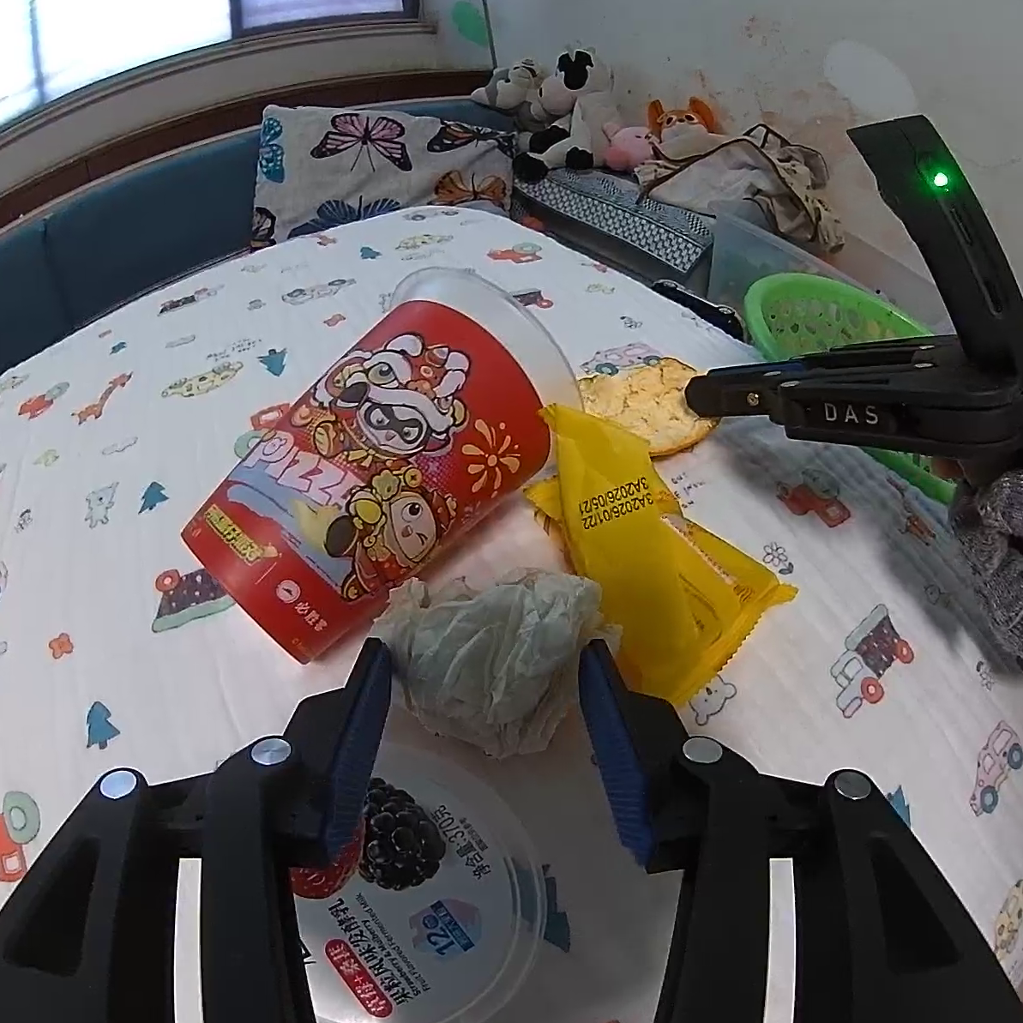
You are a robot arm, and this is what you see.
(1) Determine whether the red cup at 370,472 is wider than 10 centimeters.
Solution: No.
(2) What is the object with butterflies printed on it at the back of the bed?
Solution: A pillow
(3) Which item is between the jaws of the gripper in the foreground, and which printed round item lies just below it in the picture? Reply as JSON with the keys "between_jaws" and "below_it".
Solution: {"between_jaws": "crumpled tissue", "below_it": "round lid with berries printed on it"}
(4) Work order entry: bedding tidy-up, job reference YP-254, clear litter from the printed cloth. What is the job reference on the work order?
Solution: The job reference is YP-254.
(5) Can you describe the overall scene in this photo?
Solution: A two-jawed black gripper reaches over a soft surface covered in a white cloth with cartoon prints, where packaging and other litter lie close together. A second black gripper arm comes in from the right, near a green basket. Stuffed toys and a patterned pillow sit at the back, with a window at the upper left and a stained wall at the upper right.
